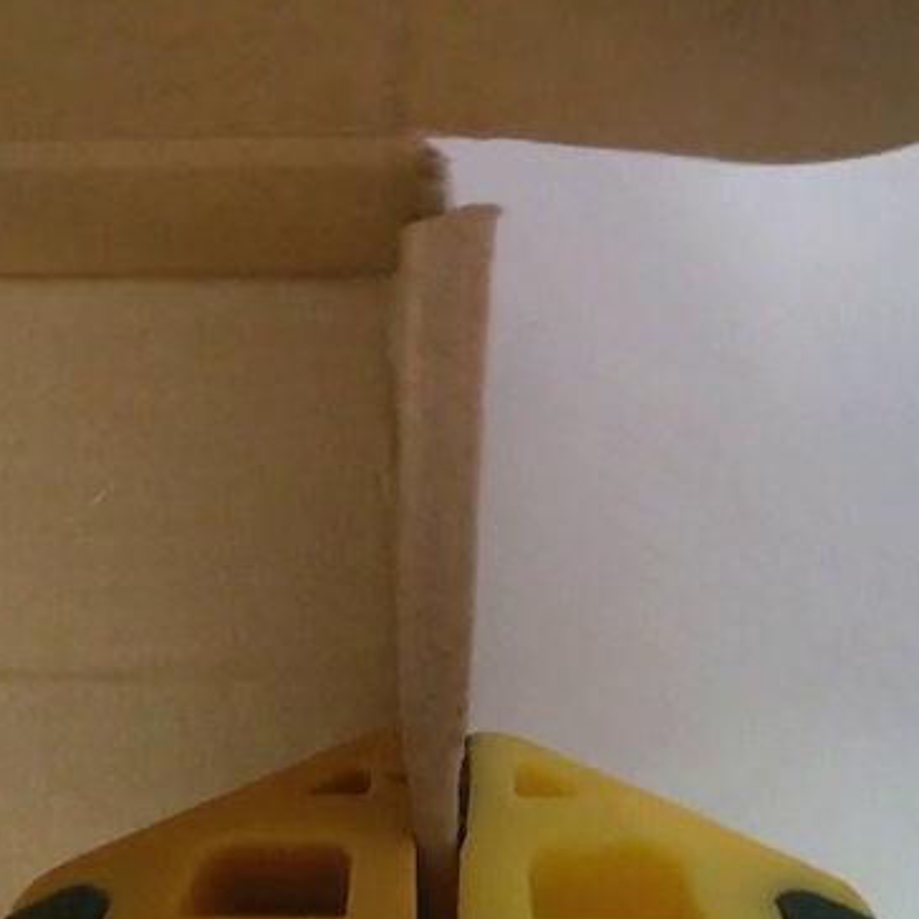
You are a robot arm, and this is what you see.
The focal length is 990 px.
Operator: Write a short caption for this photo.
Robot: Yellow gripper pinching a cardboard flap
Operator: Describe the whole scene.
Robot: Two yellow gripper fingers at the bottom of the view are closed around an upright brown cardboard flap. Brown cardboard with fold lines fills the left side and the top, and a plain pale surface lies to the right.
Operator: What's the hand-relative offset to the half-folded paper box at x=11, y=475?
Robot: Left 2.0 in, then up 0.7 in, then forward 1.2 in.
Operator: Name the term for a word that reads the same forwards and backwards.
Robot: A palindrome
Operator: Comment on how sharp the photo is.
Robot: The photo is somewhat soft and grainy, with little fine detail.
